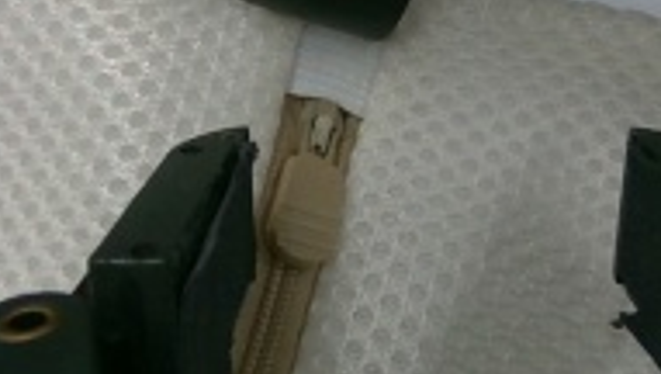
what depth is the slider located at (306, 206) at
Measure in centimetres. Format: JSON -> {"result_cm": 11.9}
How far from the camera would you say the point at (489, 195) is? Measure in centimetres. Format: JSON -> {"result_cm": 12.1}
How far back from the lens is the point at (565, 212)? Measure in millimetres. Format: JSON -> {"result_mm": 122}
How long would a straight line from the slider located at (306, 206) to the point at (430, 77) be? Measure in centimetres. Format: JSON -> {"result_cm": 3.0}
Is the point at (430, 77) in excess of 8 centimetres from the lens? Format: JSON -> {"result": true}
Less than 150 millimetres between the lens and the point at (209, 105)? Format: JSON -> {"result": true}
